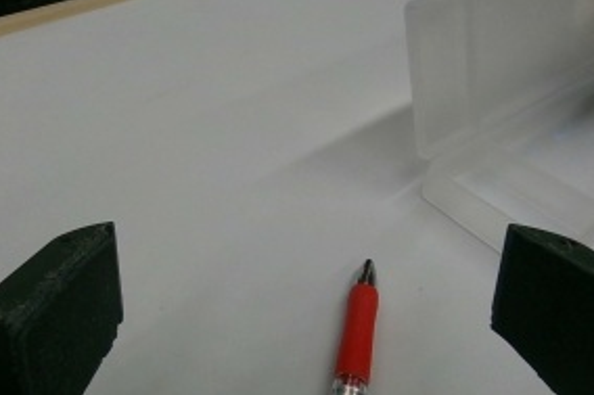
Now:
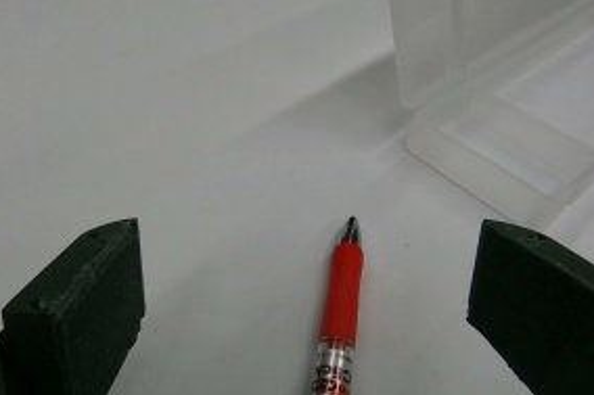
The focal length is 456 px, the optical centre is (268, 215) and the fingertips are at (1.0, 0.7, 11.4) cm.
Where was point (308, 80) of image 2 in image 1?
[327, 128]
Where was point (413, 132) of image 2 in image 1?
[428, 181]
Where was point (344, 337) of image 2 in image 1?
[358, 374]
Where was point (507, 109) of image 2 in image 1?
[519, 163]
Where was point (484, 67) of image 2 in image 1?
[497, 122]
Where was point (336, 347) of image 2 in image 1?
[350, 384]
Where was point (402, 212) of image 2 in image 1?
[416, 257]
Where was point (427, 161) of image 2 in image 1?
[442, 210]
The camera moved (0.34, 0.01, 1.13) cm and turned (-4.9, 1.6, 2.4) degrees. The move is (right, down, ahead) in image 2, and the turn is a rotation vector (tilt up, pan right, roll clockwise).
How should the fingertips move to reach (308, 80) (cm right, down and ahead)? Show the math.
Same point in image 1: (327, 128)
Lens distortion: small
Corrected for the turn = (327, 128) rotated by (4.9, -1.6, -2.4) degrees = (311, 85)
Disparity in y = 85 - 80 = 5 px, too small to triangulate
Depth ~ 25.8 cm
Right of the camera = (x - centre x) * depth / focal length = (308 - 268) * 25.8 / 456 = 2.3 cm
Down from the camera = (y - centre y) * depth / focal length = (80 - 215) * 25.8 / 456 = -7.6 cm
Offset = (right, down, depth) - fingertips = (2.3, -7.6, 25.8) - (1.0, 0.7, 11.4) = (1.3, -8.3, 14.4) cm
Is that point where the fingertips would close? no
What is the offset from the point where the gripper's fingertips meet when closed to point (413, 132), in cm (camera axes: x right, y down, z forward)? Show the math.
Same point in image 1: (428, 181)
Lens distortion: small
Corrected for the turn = (428, 181) rotated by (4.9, -1.6, -2.4) degrees = (413, 136)
Disparity in y = 136 - 132 = 4 px, too small to triangulate
Depth ~ 21.7 cm
Right of the camera = (x - centre x) * depth / focal length = (413 - 268) * 21.7 / 456 = 6.9 cm
Down from the camera = (y - centre y) * depth / focal length = (132 - 215) * 21.7 / 456 = -3.9 cm
Offset = (right, down, depth) - fingertips = (6.9, -3.9, 21.7) - (1.0, 0.7, 11.4) = (5.9, -4.6, 10.3) cm
Is that point where the fingertips would close? no
